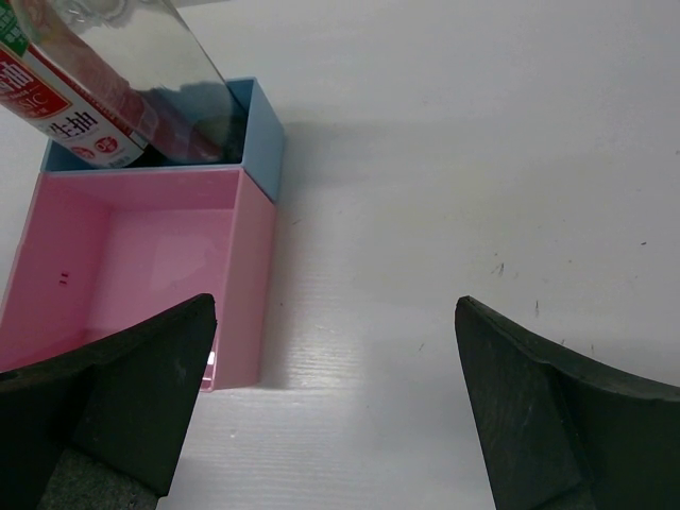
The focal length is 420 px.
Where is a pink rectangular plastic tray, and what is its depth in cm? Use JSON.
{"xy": [121, 244], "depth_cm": 36.9}
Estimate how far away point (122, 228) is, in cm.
37.3
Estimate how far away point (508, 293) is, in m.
0.30
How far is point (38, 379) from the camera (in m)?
0.07
